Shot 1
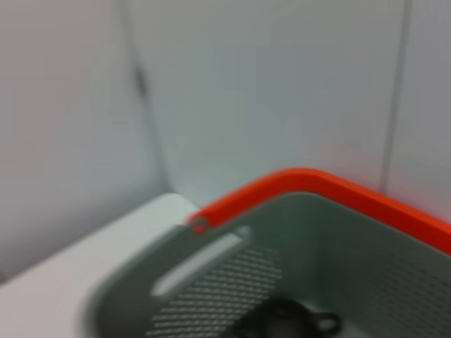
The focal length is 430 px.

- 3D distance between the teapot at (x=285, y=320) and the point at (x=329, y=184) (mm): 149
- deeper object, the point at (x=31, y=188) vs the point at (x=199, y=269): point at (x=31, y=188)
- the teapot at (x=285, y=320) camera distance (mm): 439
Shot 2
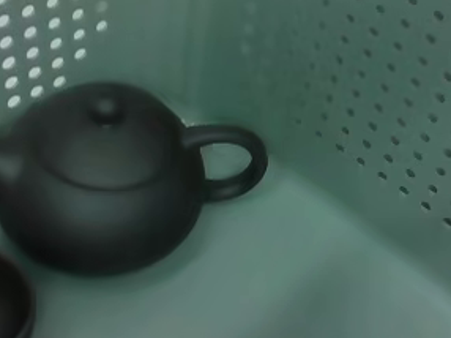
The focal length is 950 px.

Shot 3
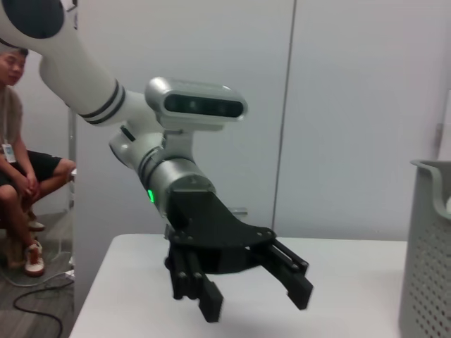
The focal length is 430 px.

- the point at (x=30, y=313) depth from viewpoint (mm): 1789
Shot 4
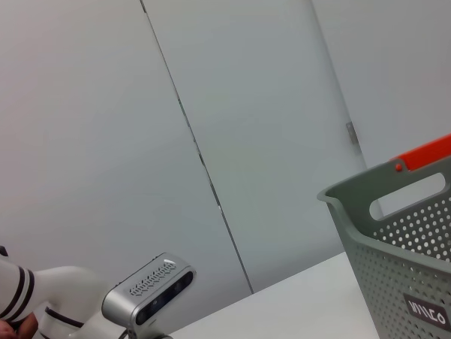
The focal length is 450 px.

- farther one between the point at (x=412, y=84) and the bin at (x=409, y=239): point at (x=412, y=84)
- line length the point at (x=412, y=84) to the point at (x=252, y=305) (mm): 447
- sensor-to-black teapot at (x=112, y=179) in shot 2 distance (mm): 333
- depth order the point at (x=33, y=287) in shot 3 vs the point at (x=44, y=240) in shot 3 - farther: point at (x=44, y=240) in shot 3
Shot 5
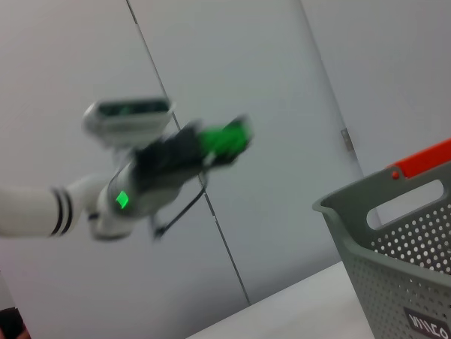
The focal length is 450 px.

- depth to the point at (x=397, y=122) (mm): 738
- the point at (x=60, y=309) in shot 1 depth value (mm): 561
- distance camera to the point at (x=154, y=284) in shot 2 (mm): 366
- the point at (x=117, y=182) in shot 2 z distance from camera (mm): 333
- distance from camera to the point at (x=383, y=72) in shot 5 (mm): 731
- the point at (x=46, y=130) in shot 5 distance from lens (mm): 840
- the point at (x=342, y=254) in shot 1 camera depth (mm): 442
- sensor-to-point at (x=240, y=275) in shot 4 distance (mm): 903
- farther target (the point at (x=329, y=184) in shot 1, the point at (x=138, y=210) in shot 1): point at (x=138, y=210) in shot 1
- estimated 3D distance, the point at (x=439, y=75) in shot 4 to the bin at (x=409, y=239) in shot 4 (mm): 271
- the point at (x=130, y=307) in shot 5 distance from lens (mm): 876
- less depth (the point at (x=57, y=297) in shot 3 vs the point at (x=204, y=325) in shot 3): point at (x=204, y=325) in shot 3
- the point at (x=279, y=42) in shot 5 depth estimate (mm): 856
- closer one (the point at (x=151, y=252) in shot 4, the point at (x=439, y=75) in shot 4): point at (x=439, y=75) in shot 4
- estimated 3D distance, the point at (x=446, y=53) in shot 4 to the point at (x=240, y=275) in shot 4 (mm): 536
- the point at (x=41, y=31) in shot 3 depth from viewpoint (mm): 404
